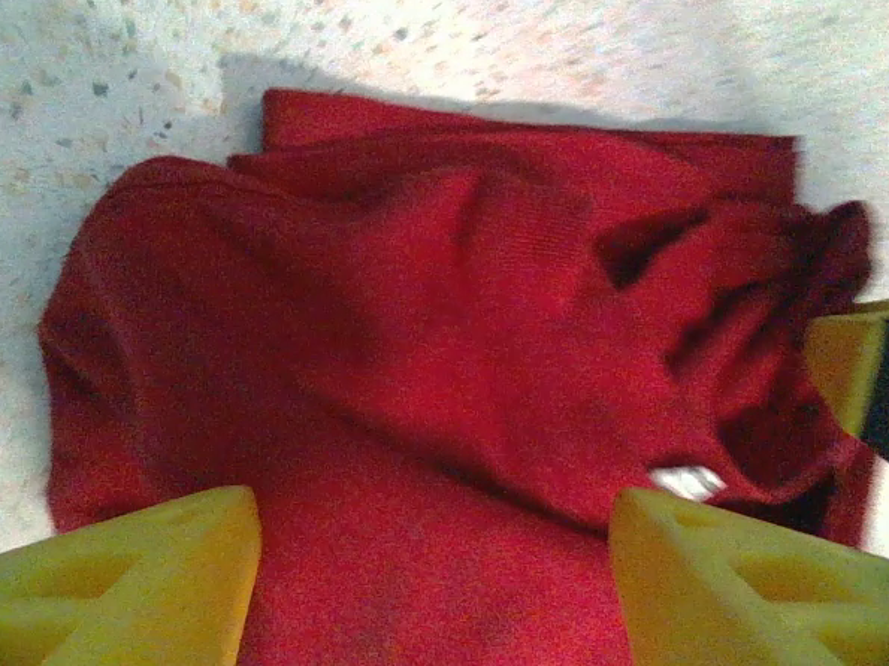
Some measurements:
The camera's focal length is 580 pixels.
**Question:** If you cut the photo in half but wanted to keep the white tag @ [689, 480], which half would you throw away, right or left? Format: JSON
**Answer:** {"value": "left"}

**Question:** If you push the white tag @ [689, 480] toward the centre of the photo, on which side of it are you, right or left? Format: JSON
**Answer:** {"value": "right"}

